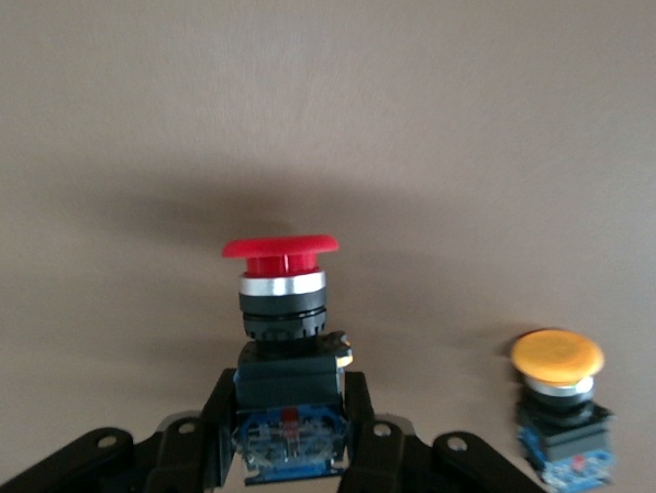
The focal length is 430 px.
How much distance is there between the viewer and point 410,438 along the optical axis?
122 mm

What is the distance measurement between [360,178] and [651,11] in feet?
0.508

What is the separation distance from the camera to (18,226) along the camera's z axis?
19.0 cm

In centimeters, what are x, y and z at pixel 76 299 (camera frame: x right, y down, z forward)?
(-12.0, 2.5, 20.0)

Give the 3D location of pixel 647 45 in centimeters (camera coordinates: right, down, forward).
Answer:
(15.1, -9.5, 19.9)

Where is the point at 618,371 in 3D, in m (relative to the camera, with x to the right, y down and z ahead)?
(0.164, 0.070, 0.239)

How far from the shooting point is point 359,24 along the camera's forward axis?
18.5cm

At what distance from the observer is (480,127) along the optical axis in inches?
7.89

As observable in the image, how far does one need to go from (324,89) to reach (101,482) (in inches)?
6.43

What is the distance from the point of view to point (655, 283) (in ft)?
0.751

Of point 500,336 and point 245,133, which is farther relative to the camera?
point 500,336

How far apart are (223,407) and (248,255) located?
48mm

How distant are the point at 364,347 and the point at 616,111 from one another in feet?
0.557

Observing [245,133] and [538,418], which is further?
[538,418]

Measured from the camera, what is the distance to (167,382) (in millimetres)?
214

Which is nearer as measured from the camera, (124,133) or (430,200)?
(124,133)

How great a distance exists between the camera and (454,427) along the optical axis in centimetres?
23.7

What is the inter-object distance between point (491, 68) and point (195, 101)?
5.34 inches

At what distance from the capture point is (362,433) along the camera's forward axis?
11.7 centimetres

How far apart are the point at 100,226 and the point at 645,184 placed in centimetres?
26.8

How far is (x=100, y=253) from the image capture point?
0.645 feet
